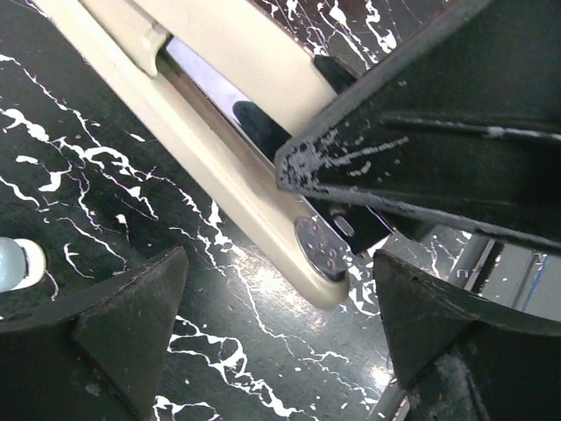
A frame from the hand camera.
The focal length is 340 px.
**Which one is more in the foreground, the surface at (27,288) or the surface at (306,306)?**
surface at (27,288)

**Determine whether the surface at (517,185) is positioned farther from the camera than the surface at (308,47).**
No.

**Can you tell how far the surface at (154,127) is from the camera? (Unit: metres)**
0.106

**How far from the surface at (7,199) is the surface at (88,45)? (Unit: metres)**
0.167

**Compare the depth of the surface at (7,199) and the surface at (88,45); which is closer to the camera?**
surface at (88,45)

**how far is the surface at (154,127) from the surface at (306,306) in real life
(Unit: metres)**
0.211

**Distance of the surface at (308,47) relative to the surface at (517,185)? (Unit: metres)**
0.274

